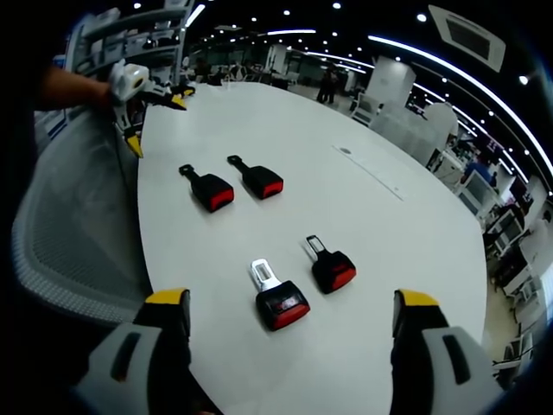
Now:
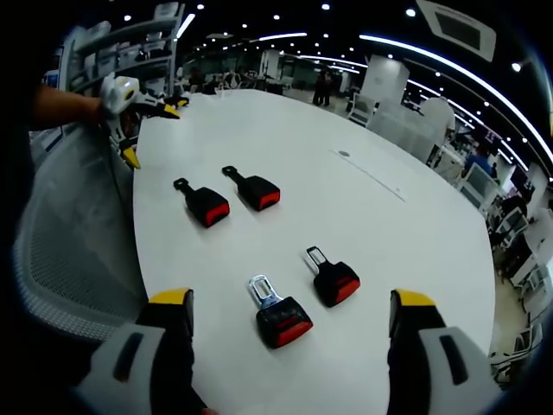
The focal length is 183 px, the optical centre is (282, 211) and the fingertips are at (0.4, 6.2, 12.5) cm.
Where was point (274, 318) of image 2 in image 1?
[273, 300]
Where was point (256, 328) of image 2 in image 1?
[255, 311]
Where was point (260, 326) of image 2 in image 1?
[259, 308]
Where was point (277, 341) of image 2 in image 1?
[275, 324]
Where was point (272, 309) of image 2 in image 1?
[271, 292]
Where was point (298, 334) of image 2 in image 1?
[296, 317]
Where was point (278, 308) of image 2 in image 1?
[277, 291]
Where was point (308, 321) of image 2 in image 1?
[305, 304]
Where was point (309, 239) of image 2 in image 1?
[309, 229]
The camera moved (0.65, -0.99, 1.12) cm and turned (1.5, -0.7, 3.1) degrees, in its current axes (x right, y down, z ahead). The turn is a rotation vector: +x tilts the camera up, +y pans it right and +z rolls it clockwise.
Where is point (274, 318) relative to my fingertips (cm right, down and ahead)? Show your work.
Same point in image 1: (273, 300)
Lens distortion: too large to triangulate
Depth by eye ≈ 16.6 cm
Right of the camera ≈ -0.8 cm
Down from the camera ≈ 11.0 cm
Offset = (right, down, depth) - fingertips = (-0.8, 11.0, 16.6) - (0.4, 6.2, 12.5) = (-1.2, 4.8, 4.1) cm
Is that point where the fingertips would close? no
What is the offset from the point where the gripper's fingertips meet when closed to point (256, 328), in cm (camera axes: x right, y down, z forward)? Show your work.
Same point in image 1: (255, 311)
Lens distortion: too large to triangulate
Depth by eye ≈ 17.3 cm
Right of the camera ≈ -2.9 cm
Down from the camera ≈ 13.1 cm
Offset = (right, down, depth) - fingertips = (-2.9, 13.1, 17.3) - (0.4, 6.2, 12.5) = (-3.3, 6.9, 4.8) cm
Is that point where the fingertips would close? no
